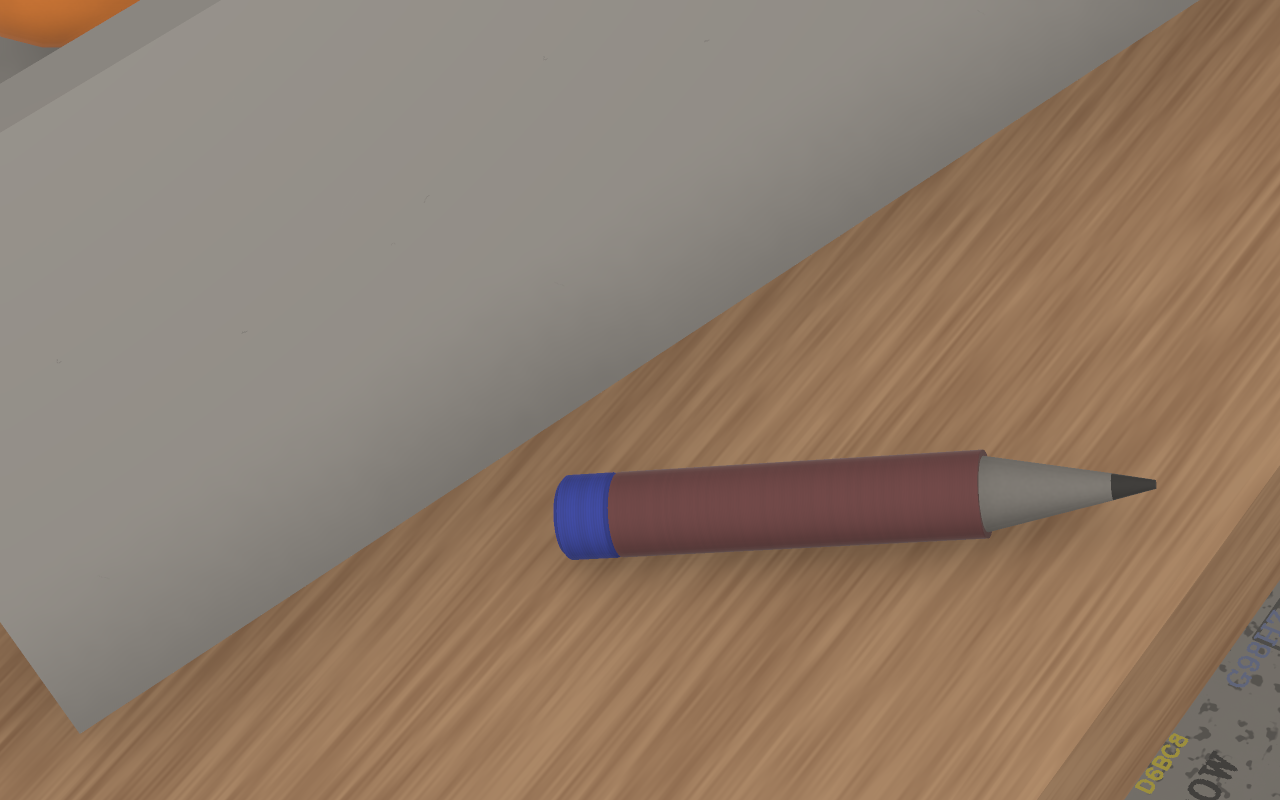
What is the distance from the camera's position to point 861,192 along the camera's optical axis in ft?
1.74

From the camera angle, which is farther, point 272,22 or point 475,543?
point 475,543

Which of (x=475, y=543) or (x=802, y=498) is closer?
(x=802, y=498)

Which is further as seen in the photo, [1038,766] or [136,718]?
[136,718]

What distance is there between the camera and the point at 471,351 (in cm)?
49.9

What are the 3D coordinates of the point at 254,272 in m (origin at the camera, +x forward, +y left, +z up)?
(0.463, 0.065, 0.022)

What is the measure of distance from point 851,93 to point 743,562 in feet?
0.31

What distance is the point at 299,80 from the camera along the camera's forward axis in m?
0.45

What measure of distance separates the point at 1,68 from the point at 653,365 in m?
0.21

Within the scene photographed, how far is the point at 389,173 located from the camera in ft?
1.53

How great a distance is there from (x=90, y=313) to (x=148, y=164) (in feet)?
0.09

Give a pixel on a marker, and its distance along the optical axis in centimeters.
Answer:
(818, 503), 47.0 centimeters

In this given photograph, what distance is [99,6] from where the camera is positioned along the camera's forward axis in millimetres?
605

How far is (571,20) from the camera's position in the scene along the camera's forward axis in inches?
18.50

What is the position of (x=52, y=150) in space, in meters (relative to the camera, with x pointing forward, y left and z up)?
(0.430, 0.092, 0.039)

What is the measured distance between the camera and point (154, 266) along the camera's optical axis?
1.482 ft

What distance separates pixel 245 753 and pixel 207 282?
0.09m

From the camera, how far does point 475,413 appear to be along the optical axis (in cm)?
50.8
